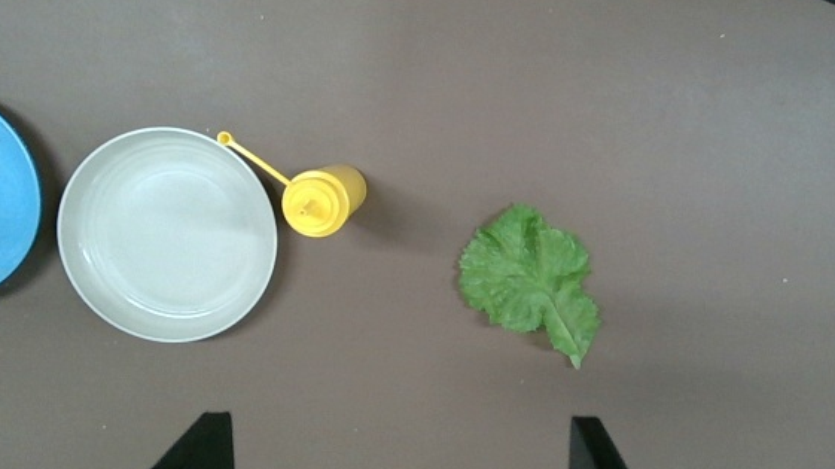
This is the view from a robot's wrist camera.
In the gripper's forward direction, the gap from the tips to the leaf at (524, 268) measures 0.388 m.
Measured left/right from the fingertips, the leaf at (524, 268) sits 0.092 m right.
